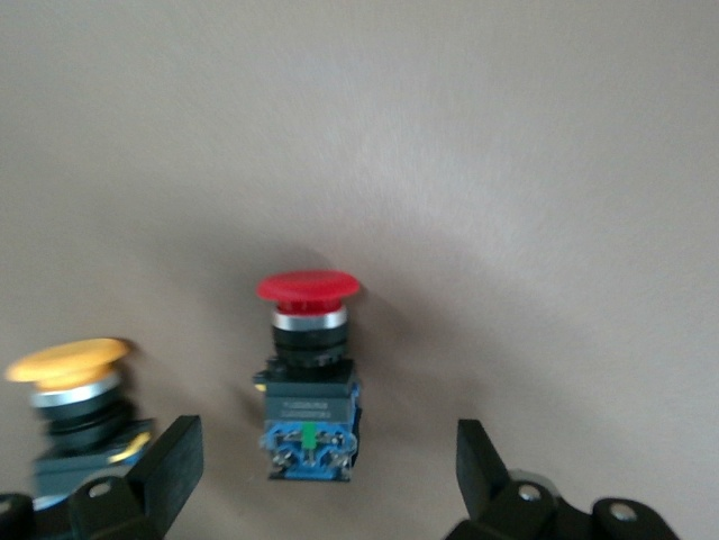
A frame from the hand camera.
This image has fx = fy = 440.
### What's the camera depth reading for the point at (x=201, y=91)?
~18.1 cm

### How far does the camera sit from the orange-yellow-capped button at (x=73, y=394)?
~16.5 cm

